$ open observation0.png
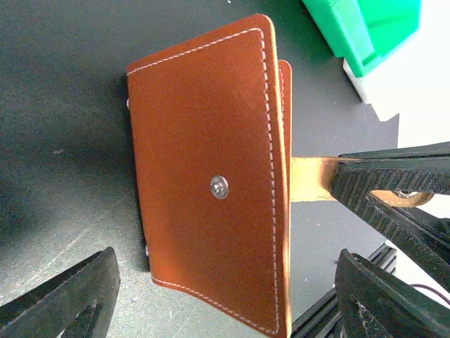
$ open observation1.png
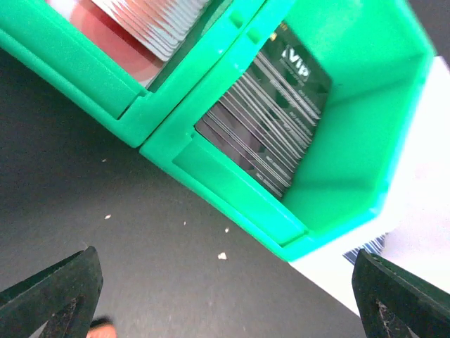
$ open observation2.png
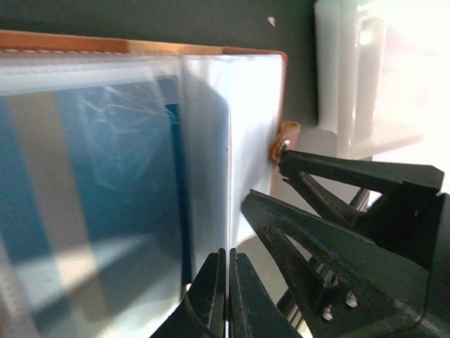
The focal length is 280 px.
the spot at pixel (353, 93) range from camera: 18.0 centimetres.
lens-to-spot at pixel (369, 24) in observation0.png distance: 30.7 centimetres.
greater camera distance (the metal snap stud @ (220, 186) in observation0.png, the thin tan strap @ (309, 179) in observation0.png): The thin tan strap.
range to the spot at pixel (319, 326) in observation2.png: 12.7 centimetres.
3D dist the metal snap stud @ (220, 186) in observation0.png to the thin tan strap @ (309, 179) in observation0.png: 4.5 centimetres.
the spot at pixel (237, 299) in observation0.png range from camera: 10.2 centimetres.
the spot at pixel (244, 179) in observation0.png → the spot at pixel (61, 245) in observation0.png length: 8.3 centimetres.
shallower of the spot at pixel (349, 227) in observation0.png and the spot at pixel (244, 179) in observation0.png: The spot at pixel (244, 179) in observation0.png.
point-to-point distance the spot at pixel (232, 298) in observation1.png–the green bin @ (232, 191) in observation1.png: 8.6 centimetres.
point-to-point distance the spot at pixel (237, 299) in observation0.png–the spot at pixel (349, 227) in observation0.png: 33.3 centimetres.
